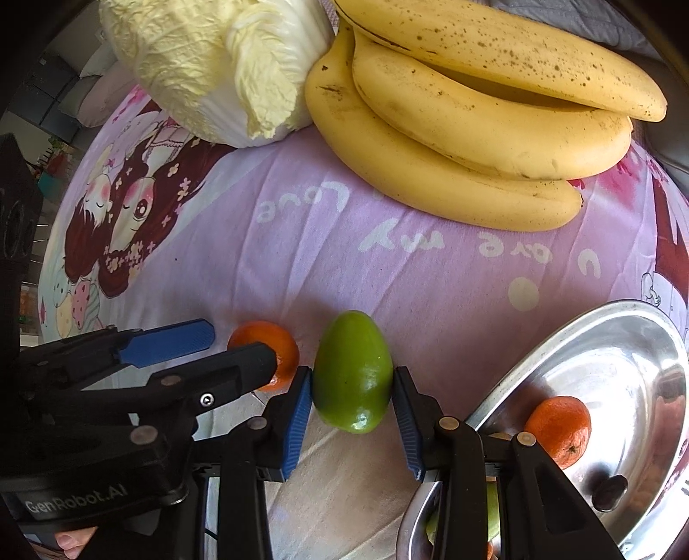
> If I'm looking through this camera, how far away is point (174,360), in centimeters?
Approximately 15.3 cm.
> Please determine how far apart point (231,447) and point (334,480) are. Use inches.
Approximately 3.6 in.
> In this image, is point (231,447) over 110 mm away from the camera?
No.
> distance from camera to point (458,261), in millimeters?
Approximately 129 mm.
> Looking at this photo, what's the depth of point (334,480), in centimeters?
Approximately 12.8 cm.
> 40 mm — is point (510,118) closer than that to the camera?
No.
